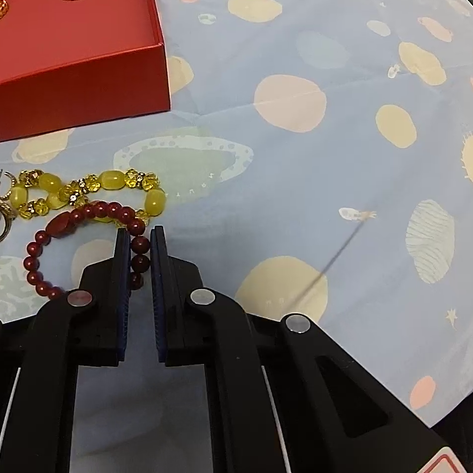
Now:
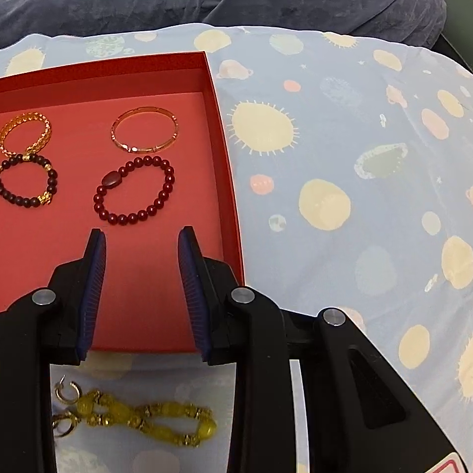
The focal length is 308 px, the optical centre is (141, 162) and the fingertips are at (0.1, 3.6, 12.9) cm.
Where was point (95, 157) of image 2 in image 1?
[45, 11]
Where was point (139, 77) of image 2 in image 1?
out of view
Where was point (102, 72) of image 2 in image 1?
out of view
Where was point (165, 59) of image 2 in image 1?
out of view
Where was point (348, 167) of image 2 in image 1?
out of view
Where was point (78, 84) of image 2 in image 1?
out of view
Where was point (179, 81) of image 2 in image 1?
out of view
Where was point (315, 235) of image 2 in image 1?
[246, 25]
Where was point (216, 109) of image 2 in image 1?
out of view
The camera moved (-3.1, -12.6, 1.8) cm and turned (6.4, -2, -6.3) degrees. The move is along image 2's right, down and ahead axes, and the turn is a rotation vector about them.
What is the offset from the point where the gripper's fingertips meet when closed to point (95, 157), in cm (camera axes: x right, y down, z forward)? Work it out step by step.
Match in image 1: (45, 11)
Lens distortion: too large to triangulate
Depth ~ 27.2 cm
Right of the camera = (x - centre x) * depth / focal length = (95 - 141) * 27.2 / 308 = -4.1 cm
Down from the camera = (y - centre y) * depth / focal length = (157 - 162) * 27.2 / 308 = -0.4 cm
From the fingertips = (right, down, depth) - fingertips = (-4.1, -0.4, 27.2) - (0.1, 3.6, 12.9) = (-4.2, -4.0, 14.3) cm
Between the fingers? no
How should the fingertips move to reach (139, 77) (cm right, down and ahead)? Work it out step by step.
Match in image 1: out of view, so can't triangulate
Depth ~ 29.1 cm
Right of the camera ~ -0.2 cm
Down from the camera ~ -8.3 cm
From the fingertips = (right, down, depth) - fingertips = (-0.2, -8.3, 29.1) - (0.1, 3.6, 12.9) = (-0.3, -11.9, 16.2) cm
Between the fingers? no
